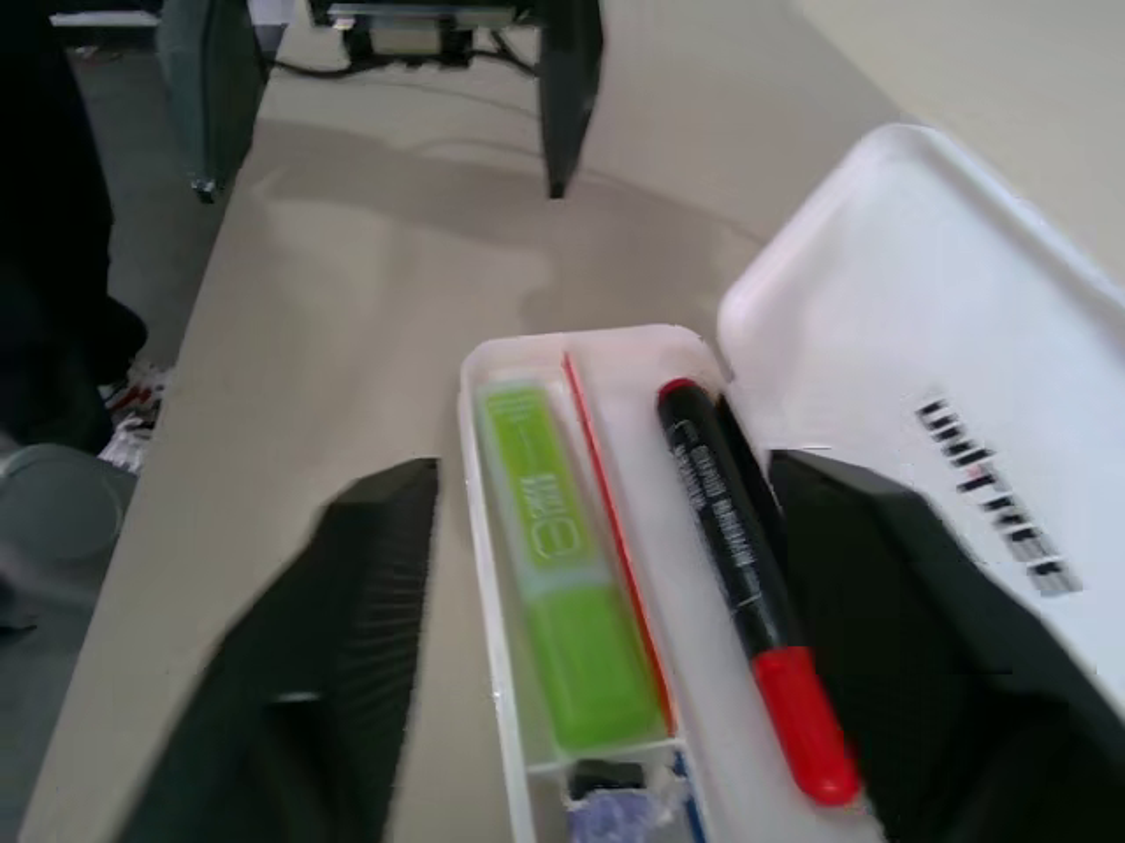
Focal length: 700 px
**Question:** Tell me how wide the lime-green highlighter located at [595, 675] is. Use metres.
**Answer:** approx. 0.024 m

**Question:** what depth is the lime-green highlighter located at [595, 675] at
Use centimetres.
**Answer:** approx. 16.6 cm

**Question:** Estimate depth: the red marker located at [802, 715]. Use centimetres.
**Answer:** approx. 16.4 cm

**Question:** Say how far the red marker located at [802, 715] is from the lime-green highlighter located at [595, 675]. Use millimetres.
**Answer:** approx. 50 mm

